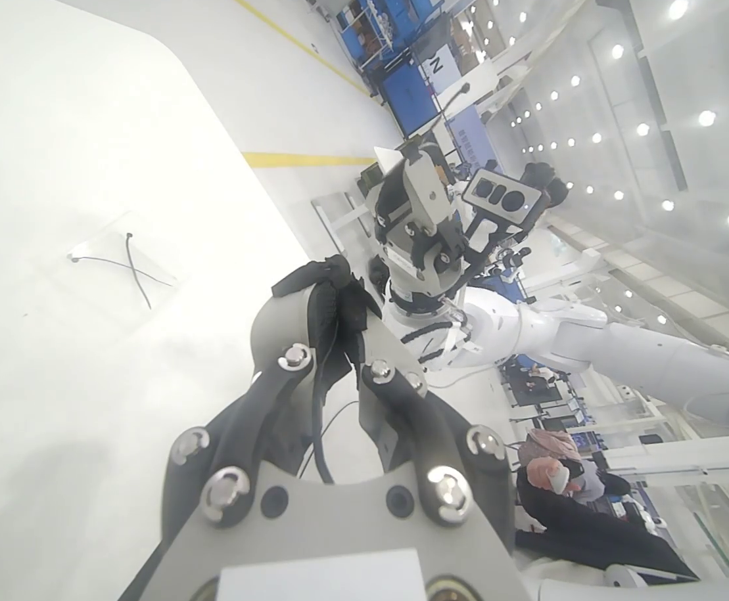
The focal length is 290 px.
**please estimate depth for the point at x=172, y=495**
About 0.062 m.

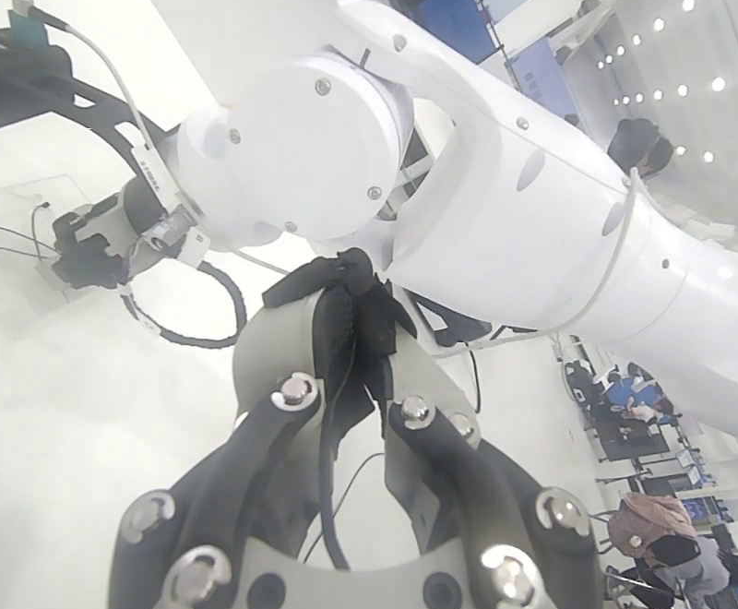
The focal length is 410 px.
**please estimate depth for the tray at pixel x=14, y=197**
About 0.327 m.

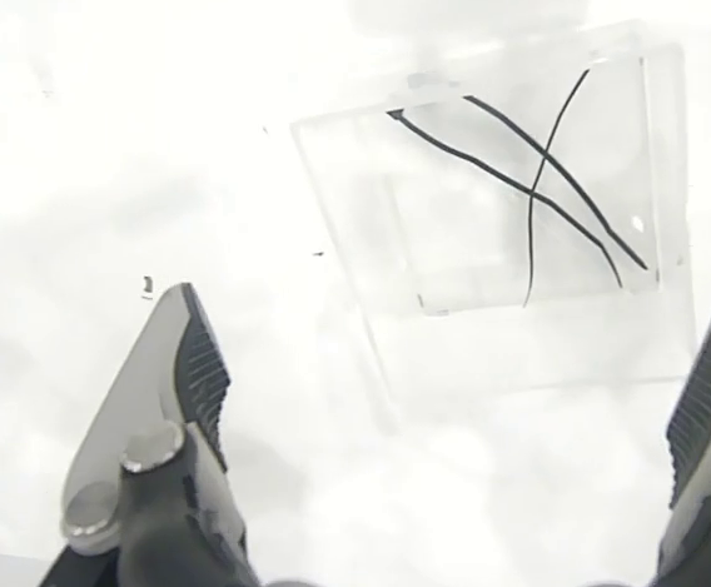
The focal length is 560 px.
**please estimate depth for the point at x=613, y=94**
About 0.145 m.

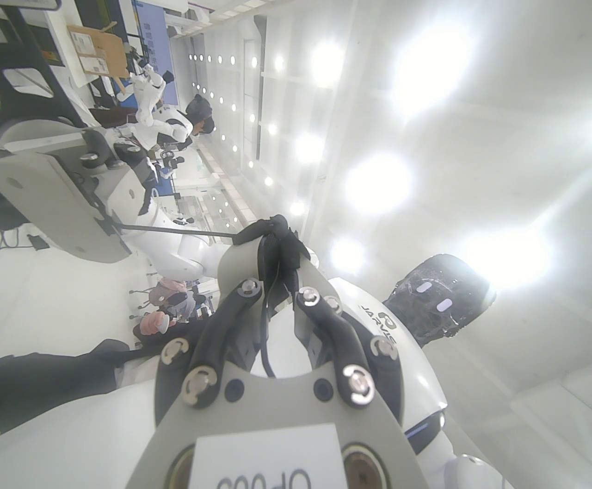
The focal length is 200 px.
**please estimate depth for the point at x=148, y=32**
About 4.365 m.

